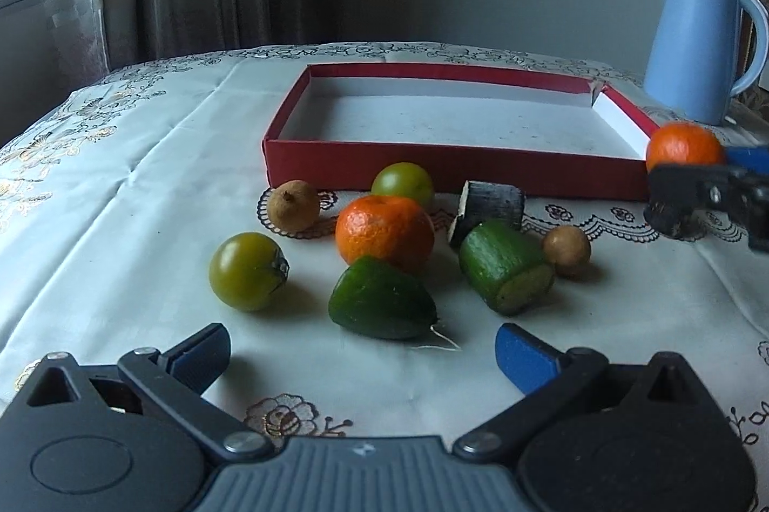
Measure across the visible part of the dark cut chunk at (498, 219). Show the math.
True size ≈ 3.3 cm
Edge pixels: (456, 214), (522, 222)
Size in the image = sqrt((522 - 456)^2 + (222 - 214)^2) = 66 px
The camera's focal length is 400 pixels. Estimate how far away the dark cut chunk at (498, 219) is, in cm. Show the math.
Distance from the camera = focal length * true size / size in the image = 400 * 3.3 / 66 = 20.0 cm
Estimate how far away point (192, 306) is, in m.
0.17
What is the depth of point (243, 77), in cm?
45.5
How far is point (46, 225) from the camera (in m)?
0.22
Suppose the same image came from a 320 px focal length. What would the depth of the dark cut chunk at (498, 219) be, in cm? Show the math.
Distance from the camera = focal length * true size / size in the image = 320 * 3.3 / 66 = 16.0 cm
